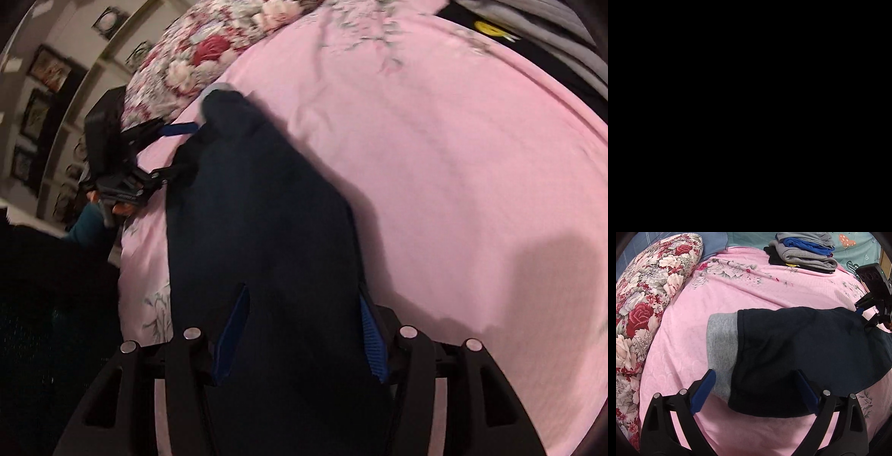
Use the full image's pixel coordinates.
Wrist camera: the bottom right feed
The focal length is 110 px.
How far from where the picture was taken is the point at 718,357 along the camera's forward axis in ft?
0.382

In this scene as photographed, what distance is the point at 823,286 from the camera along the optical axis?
0.252 m

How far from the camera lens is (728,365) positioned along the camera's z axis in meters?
0.115

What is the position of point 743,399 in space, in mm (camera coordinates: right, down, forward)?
(-11, 64, 105)

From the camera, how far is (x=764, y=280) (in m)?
0.241

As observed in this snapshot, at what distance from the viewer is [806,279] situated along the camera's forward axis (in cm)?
25.7

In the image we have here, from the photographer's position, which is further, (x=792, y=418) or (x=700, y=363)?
(x=700, y=363)

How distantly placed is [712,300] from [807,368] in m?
0.217

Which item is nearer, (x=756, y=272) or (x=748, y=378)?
(x=748, y=378)

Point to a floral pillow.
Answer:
[650, 301]

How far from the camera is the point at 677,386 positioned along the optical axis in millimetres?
116

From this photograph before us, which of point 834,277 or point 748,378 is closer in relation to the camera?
point 748,378

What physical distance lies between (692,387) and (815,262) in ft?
1.508

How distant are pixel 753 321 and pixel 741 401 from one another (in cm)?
9.6

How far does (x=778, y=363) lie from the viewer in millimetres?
119

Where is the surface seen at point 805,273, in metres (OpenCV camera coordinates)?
(0.174, -0.229, 0.272)

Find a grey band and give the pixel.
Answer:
(722, 351)

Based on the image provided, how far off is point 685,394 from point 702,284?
27.9cm

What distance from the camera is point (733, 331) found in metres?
0.123

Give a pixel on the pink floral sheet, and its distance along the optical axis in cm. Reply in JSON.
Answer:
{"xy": [754, 289], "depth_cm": 22.3}
